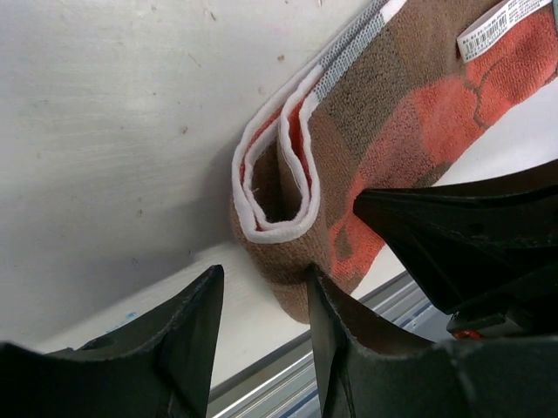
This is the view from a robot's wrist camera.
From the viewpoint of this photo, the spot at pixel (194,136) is 12.8 cm away.
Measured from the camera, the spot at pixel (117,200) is 12.1 cm away.
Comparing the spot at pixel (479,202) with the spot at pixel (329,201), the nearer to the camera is the spot at pixel (479,202).
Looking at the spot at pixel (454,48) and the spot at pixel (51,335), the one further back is the spot at pixel (454,48).
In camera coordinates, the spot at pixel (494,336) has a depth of 15.3 cm.
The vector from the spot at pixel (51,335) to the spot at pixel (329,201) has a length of 13.2 cm.
